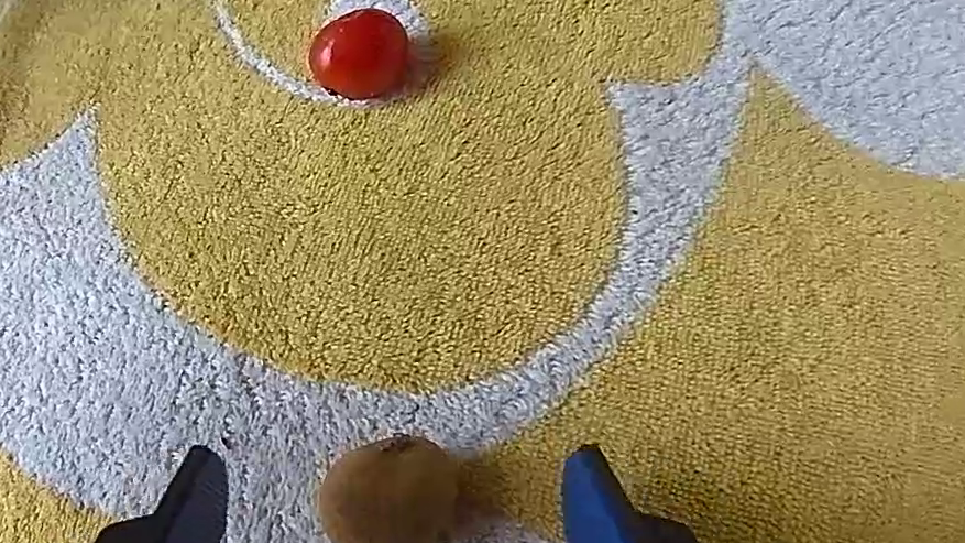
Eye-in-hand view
> To touch the brownish-green fruit near (386, 499), would the camera have to travel farther than the small red tomato near (355, 52) is from it? Return JSON.
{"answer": "no"}
> Would a stick that only spans the distance from the camera to the brownish-green fruit near (386, 499) be long enough to touch the small red tomato near (355, 52) from the camera? Return JSON.
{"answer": "no"}
